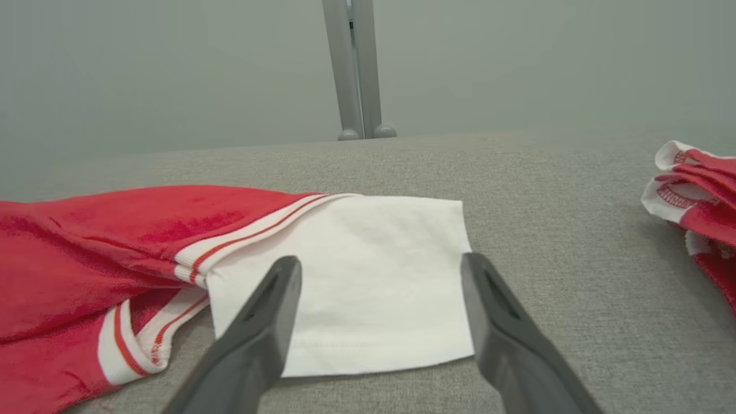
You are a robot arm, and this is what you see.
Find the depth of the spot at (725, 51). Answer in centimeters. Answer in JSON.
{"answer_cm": 54.3}

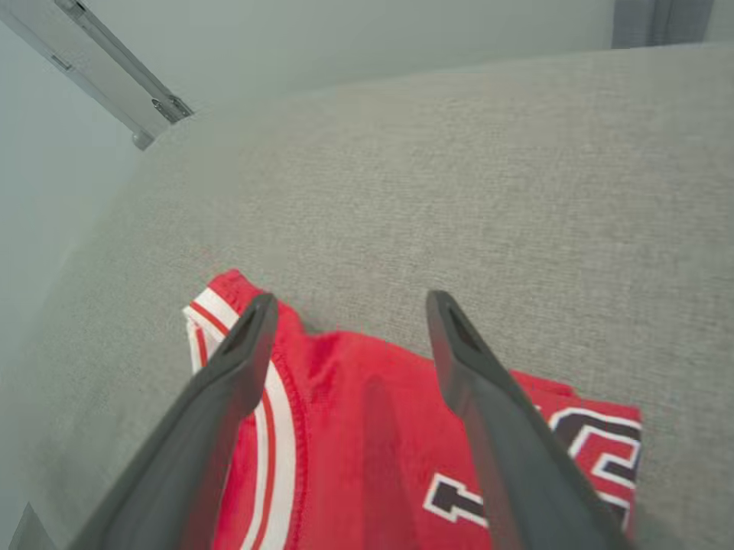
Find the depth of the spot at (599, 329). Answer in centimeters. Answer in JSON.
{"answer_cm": 17.3}

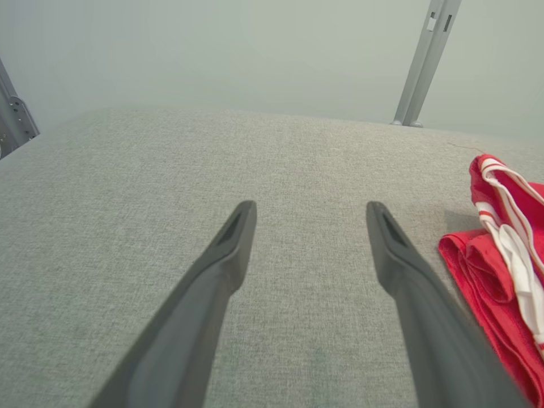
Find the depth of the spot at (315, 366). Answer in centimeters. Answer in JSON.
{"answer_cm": 14.6}

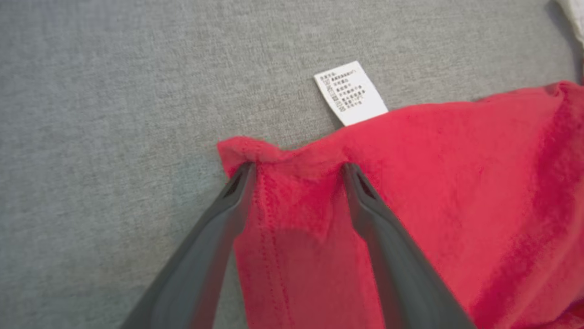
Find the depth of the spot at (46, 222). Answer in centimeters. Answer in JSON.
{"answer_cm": 8.1}

